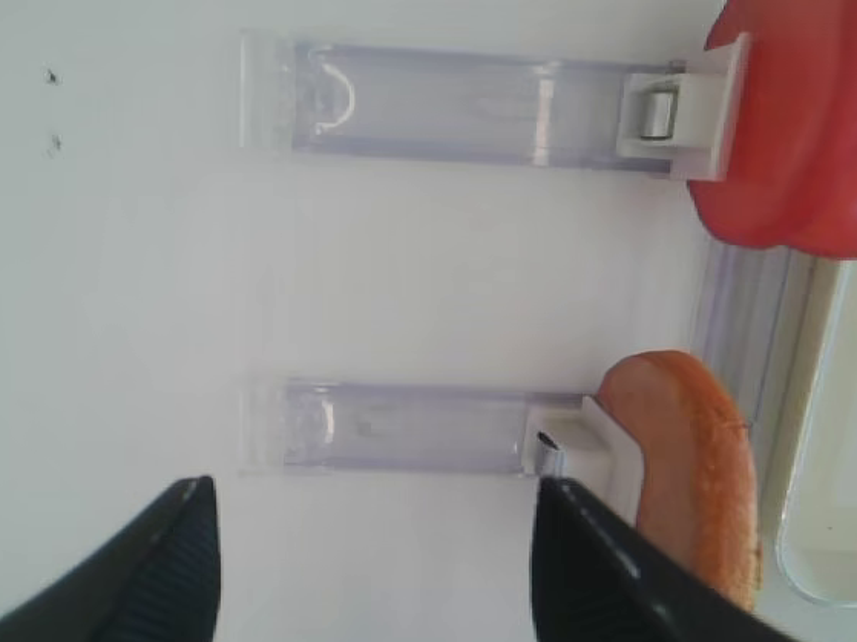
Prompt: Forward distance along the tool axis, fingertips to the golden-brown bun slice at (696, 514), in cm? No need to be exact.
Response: about 6 cm

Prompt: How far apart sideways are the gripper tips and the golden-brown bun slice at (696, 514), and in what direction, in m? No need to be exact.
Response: 0.08 m right

